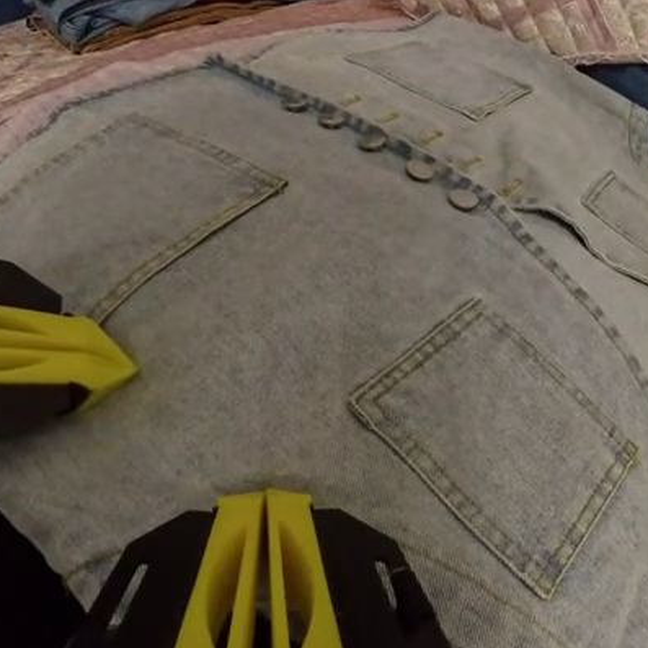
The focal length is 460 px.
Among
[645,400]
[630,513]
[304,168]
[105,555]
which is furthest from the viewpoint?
[304,168]

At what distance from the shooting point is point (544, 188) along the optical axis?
0.687 m

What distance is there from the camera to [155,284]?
46.1 centimetres

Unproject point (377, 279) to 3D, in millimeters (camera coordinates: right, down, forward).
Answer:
(55, -47, 499)

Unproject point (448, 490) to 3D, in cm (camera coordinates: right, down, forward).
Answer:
(10.3, 12.8, 35.1)

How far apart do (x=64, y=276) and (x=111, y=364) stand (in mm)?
159

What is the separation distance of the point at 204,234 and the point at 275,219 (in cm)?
8.0

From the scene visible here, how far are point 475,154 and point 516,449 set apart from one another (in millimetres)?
520

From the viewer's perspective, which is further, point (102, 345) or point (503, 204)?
point (503, 204)

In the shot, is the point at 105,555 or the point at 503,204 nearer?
the point at 105,555

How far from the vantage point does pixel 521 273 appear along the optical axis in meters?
0.557

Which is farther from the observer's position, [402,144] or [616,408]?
[402,144]

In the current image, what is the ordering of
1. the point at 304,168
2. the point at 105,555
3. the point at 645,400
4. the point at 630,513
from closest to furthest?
the point at 105,555 < the point at 630,513 < the point at 645,400 < the point at 304,168

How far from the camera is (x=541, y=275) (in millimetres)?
563

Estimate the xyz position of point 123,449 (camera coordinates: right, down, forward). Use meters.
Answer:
(-0.162, 0.092, 0.342)

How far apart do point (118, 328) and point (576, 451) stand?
1.479 ft

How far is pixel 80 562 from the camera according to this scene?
10.90 inches

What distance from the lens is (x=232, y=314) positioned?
1.455ft

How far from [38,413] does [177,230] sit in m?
0.268

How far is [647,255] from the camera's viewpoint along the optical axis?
2.215 feet

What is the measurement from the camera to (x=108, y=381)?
36.5 cm

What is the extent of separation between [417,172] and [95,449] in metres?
0.545

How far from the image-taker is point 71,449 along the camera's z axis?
33.7 cm
